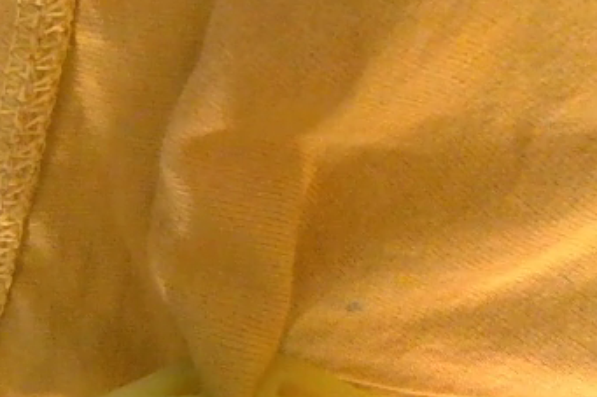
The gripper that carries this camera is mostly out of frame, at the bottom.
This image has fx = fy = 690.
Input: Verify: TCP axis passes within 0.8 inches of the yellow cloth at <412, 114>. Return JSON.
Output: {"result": false}
